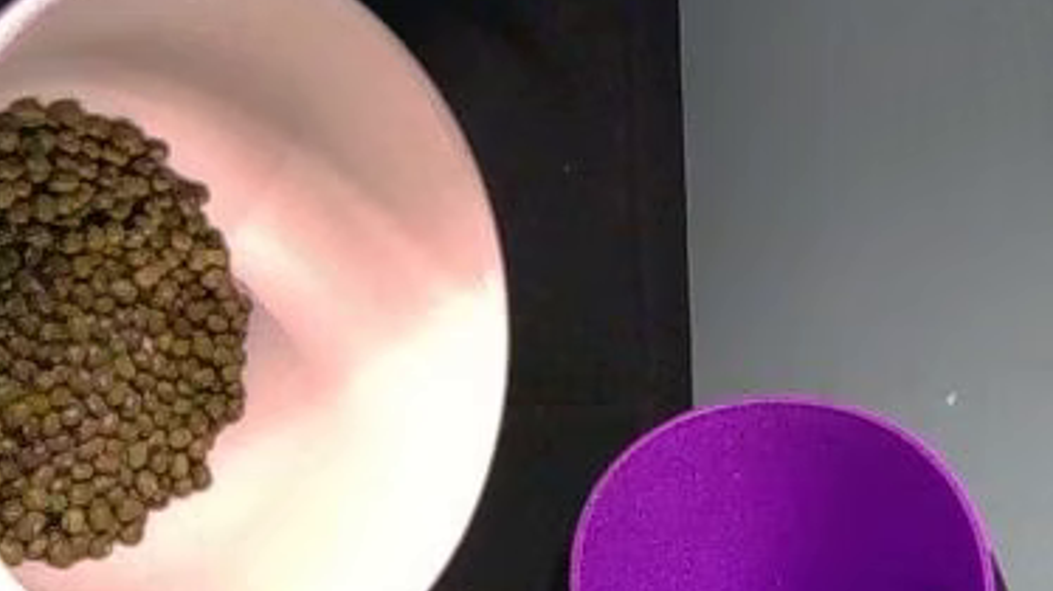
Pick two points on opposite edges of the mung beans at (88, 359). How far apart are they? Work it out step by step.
Real span ≈ 9.4 cm
Edges: (88, 111), (88, 558)
Apparent span = 558 − 111 = 447 px
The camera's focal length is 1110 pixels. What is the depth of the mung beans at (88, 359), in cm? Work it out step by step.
Distance from the camera = focal length × real span / apparent span = 1110 × 9.4 / 447 = 23.3 cm
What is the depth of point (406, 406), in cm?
25.9
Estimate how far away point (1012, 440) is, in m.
0.718
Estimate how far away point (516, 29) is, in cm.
42.1
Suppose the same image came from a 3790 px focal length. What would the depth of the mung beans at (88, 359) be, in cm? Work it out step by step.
Distance from the camera = focal length × real span / apparent span = 3790 × 9.4 / 447 = 79.7 cm
